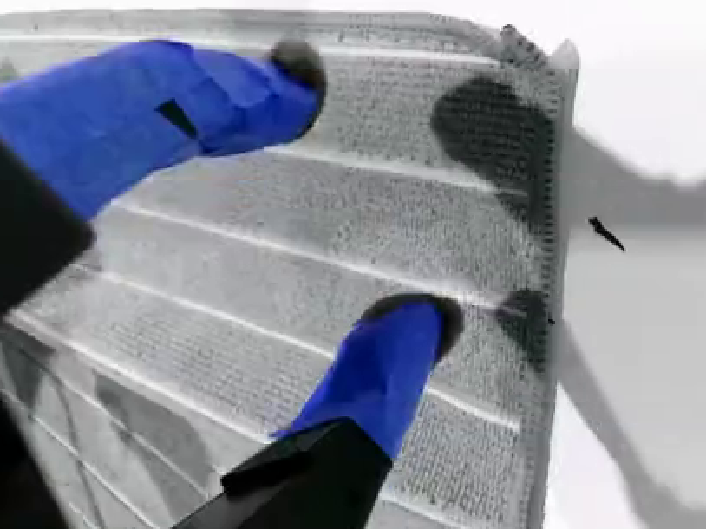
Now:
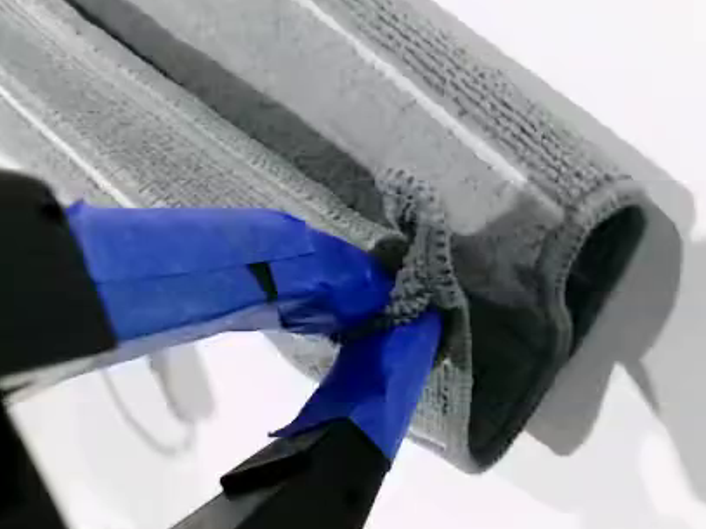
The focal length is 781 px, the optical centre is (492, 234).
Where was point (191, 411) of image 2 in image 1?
out of view
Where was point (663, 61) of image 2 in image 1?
out of view
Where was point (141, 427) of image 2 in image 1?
out of view
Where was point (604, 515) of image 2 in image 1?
out of view
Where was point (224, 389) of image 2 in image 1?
out of view
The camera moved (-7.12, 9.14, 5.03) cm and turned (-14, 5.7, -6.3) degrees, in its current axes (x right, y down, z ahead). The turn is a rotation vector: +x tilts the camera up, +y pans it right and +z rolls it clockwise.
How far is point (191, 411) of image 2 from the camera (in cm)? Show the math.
Same point in image 1: out of view, so can't triangulate
Estimated depth: about 26.8 cm
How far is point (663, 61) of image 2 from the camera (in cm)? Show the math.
Same point in image 1: out of view, so can't triangulate
Estimated depth: about 15.1 cm
